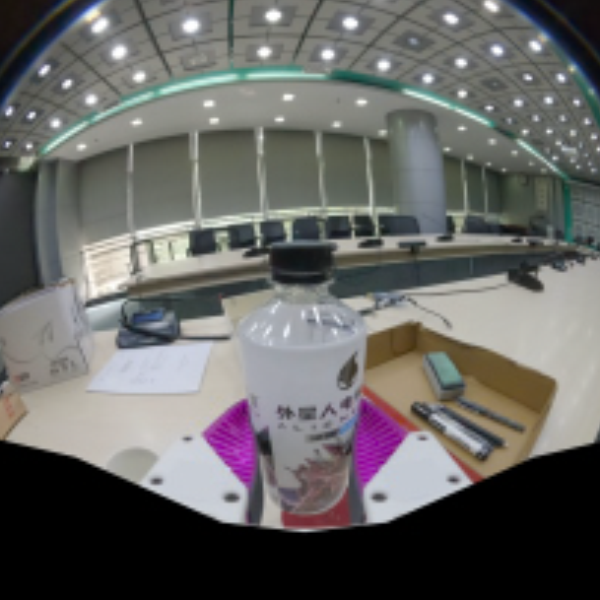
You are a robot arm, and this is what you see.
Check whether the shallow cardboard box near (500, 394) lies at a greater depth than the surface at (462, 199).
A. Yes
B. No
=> B. No
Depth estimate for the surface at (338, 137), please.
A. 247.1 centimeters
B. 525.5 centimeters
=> B. 525.5 centimeters
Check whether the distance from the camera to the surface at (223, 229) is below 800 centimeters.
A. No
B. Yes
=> B. Yes
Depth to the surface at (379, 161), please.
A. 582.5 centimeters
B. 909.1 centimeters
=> A. 582.5 centimeters
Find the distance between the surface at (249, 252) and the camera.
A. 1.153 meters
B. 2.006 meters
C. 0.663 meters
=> B. 2.006 meters
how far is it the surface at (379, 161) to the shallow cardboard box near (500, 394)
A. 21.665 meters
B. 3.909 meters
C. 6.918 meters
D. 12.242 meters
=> C. 6.918 meters
